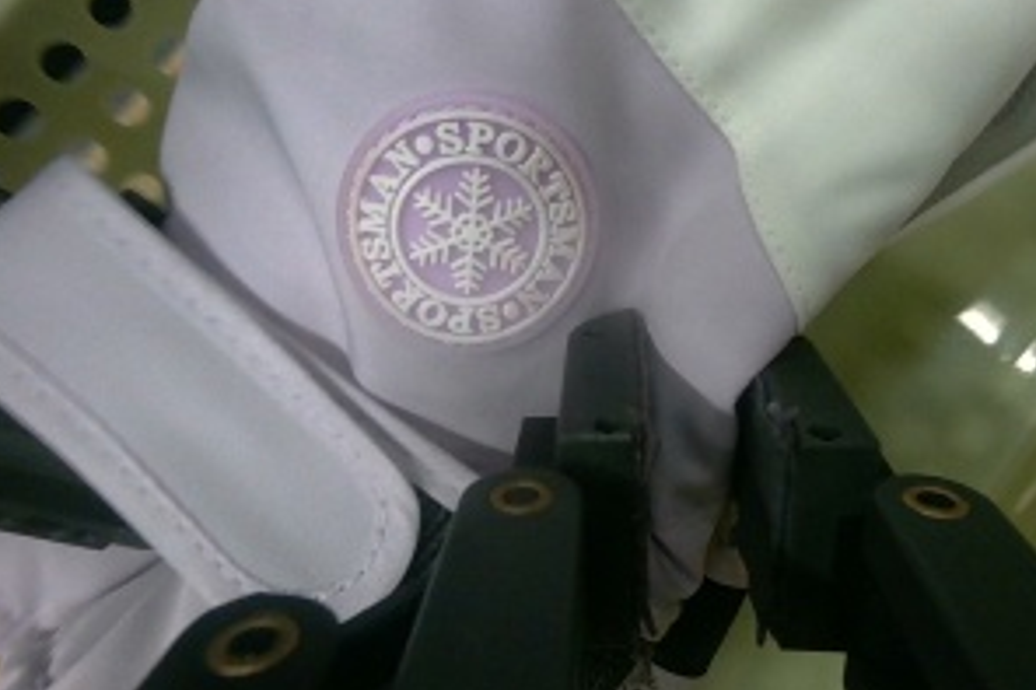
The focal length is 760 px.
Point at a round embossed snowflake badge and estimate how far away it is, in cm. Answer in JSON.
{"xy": [467, 229], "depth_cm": 9.0}
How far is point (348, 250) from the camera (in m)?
0.09
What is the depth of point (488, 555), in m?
0.06
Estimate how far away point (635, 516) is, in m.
0.07
